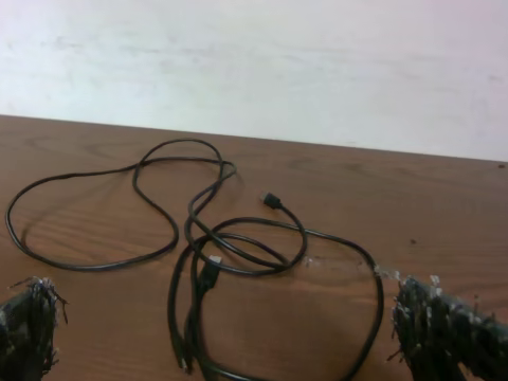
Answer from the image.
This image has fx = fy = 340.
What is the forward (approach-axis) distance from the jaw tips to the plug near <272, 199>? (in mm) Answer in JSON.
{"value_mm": 313}
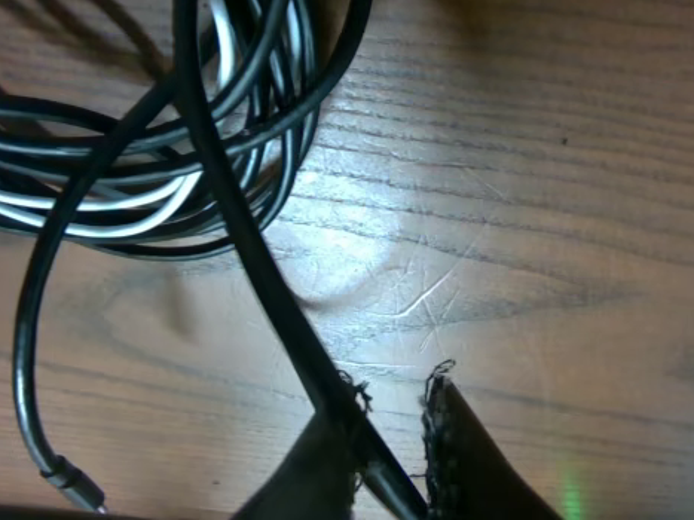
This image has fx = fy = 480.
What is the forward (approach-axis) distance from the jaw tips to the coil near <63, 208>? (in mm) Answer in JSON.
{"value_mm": 47}
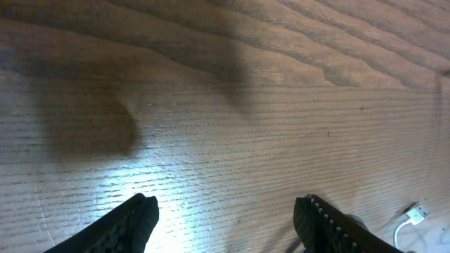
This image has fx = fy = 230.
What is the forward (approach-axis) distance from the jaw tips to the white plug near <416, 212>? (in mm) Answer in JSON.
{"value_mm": 127}
